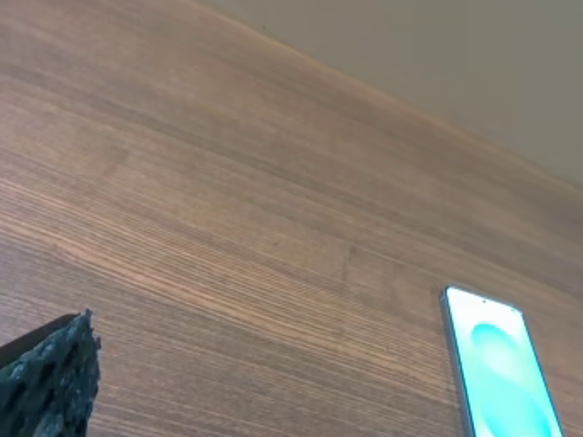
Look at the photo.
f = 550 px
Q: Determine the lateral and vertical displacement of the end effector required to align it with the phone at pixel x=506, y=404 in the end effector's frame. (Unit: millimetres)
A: right by 90 millimetres, then down by 212 millimetres
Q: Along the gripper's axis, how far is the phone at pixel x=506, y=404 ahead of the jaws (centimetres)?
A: approx. 16.1 centimetres
